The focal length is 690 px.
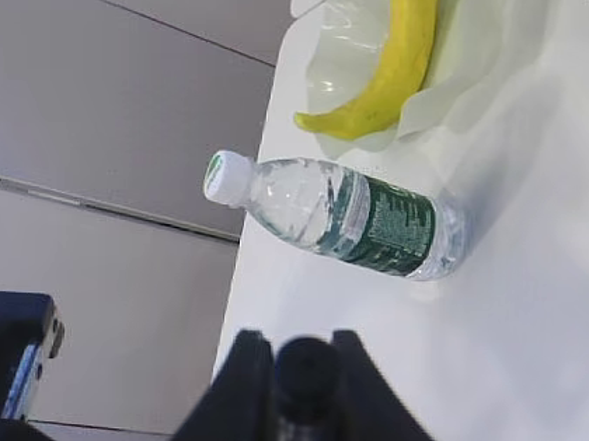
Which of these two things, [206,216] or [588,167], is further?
[206,216]

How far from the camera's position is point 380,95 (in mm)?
540

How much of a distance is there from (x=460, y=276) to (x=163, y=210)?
0.897m

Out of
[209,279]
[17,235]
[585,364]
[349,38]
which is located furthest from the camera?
[209,279]

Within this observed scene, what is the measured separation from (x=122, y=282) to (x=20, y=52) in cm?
44.1

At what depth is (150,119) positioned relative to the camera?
1.300 m

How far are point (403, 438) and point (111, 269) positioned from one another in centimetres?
120.9

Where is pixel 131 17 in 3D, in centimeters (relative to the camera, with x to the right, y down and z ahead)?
(-31.3, -39.0, 131.7)

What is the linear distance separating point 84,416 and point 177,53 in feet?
2.298

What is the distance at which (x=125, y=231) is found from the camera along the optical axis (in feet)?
4.111

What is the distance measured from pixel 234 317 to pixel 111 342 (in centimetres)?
53.9

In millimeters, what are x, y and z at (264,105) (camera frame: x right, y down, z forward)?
(-63, -239, 1423)

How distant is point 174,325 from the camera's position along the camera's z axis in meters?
1.290

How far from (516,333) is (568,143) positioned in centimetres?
11.8

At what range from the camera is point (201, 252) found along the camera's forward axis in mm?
1315

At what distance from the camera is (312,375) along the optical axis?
8.8cm

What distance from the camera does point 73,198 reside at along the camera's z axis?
121.7 cm

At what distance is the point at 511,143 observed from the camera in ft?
1.489

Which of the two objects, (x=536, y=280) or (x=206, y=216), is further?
(x=206, y=216)

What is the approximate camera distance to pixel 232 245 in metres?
1.349

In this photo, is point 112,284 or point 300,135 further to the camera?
point 112,284

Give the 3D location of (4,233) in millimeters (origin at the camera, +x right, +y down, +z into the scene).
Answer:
(-486, 21, 1167)

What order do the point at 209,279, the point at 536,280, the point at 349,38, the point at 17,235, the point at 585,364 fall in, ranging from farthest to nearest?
1. the point at 209,279
2. the point at 17,235
3. the point at 349,38
4. the point at 536,280
5. the point at 585,364
